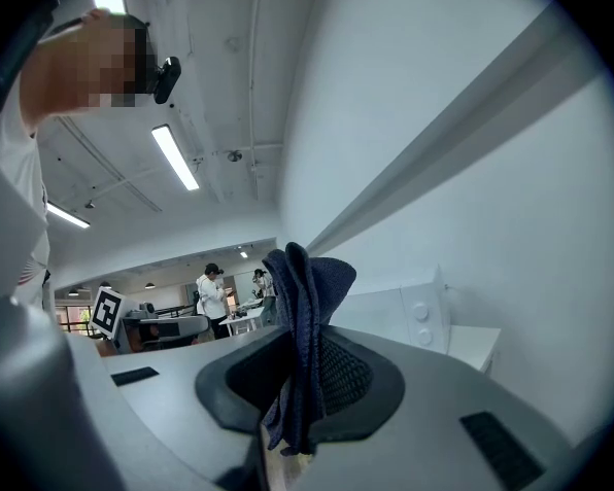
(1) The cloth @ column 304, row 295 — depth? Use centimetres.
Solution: around 9.4cm
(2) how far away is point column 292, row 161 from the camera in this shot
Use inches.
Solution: around 77.0in
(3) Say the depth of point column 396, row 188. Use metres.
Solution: around 0.798m
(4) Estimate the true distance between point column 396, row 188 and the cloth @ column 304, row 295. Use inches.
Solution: around 37.1in
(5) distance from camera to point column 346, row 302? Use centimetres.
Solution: around 54.6cm
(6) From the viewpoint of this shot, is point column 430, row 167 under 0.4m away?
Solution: no
